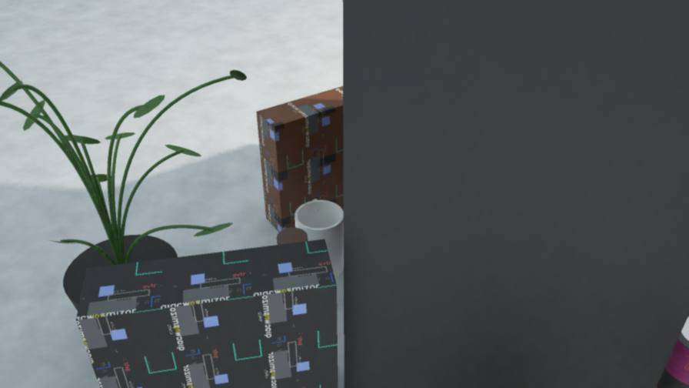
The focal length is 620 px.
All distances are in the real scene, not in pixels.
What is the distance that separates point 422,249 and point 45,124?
103.8cm

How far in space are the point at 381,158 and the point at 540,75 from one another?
0.391ft

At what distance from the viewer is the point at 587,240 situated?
45.0 centimetres

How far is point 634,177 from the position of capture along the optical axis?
415 millimetres

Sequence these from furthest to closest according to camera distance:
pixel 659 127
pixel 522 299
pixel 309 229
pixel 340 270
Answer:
pixel 340 270
pixel 309 229
pixel 522 299
pixel 659 127

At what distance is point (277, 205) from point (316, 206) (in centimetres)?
8.3

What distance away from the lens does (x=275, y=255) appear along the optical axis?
1.647 feet

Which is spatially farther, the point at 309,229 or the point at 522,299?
the point at 309,229

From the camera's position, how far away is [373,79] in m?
0.405

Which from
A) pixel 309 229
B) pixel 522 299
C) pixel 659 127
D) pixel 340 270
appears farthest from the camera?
pixel 340 270

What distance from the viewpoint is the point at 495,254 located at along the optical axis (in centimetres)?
47.1

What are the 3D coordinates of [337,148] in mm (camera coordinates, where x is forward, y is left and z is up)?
(940, 10, 68)

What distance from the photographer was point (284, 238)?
1.966 feet

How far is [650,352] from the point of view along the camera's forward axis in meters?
0.503

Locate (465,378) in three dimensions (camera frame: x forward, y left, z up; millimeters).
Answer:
(557, -108, -164)

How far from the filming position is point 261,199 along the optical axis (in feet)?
3.428

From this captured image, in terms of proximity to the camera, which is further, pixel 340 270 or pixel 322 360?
pixel 340 270

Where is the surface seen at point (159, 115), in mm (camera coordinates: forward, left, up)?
(648, 192, 82)

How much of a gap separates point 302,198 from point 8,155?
607 mm

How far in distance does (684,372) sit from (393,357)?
12.31 inches

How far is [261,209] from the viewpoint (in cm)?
102.4

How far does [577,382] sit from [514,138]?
25.0 cm
